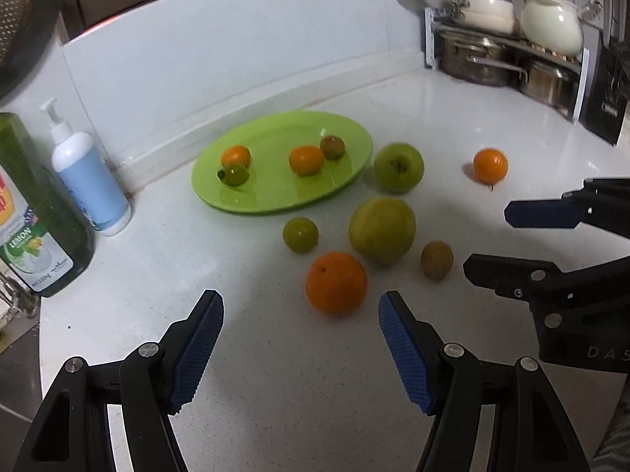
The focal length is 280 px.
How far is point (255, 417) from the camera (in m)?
0.141
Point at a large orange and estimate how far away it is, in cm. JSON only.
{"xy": [336, 283], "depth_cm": 16.8}
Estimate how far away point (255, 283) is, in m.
0.217
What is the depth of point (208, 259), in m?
0.243
